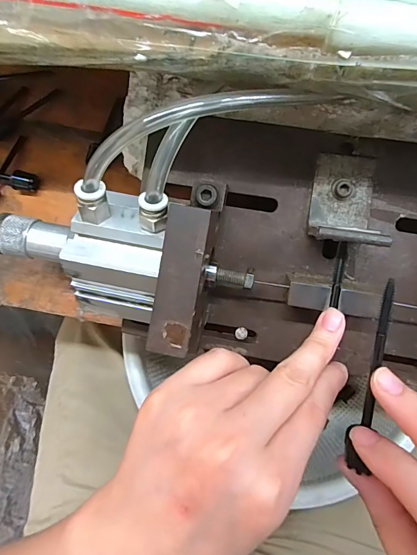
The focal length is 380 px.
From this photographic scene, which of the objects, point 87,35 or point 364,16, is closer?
point 364,16

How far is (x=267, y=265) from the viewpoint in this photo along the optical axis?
0.242 meters

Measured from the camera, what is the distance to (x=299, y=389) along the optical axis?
0.573ft

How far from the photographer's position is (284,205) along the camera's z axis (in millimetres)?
234

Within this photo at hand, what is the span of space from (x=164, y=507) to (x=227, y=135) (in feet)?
0.654

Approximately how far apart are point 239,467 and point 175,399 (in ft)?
0.122

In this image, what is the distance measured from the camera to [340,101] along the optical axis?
0.761 ft

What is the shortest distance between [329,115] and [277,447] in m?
0.196

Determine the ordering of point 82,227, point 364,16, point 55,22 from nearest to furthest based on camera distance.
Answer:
point 364,16 → point 55,22 → point 82,227

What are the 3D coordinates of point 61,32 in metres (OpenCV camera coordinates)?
(-0.064, -0.107, 0.158)

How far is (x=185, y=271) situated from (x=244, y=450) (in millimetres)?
76

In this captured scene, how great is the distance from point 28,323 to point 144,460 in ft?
2.168

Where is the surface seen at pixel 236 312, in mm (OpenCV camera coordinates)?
(18, 22, 250)

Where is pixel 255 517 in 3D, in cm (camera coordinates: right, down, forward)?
(1.7, 8.5, 14.7)

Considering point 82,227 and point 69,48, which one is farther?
point 82,227

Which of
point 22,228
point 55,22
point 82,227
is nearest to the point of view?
point 55,22

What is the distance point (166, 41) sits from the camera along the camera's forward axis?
0.504ft

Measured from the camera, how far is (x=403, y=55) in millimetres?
140

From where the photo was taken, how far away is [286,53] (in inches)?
5.77

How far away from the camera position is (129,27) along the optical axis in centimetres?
15.3

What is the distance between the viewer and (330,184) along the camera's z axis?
22.4 cm

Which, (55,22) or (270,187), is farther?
(270,187)

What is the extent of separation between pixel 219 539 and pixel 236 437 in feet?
0.116
